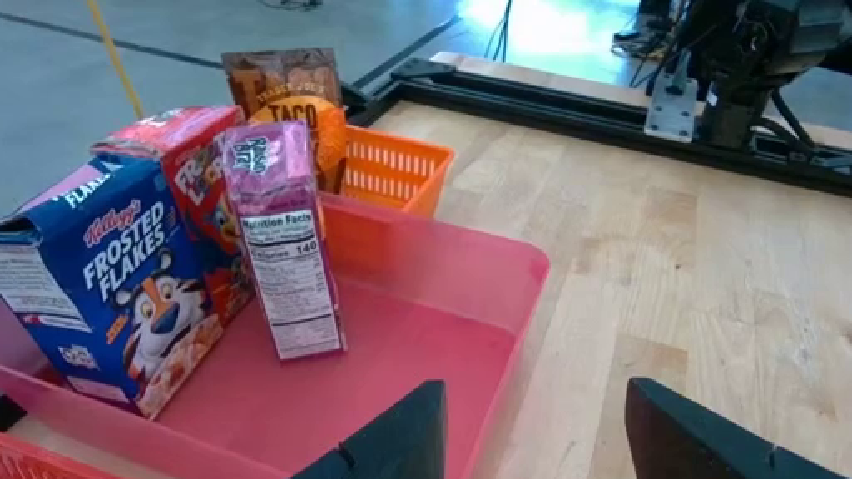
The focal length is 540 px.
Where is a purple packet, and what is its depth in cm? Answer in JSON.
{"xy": [267, 153], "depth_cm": 26.6}
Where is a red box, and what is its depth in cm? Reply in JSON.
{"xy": [173, 138], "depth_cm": 27.4}
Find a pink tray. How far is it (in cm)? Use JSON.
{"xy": [440, 306], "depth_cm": 37.7}
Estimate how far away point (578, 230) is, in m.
0.459
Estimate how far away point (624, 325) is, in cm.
37.8
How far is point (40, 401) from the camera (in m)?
0.255
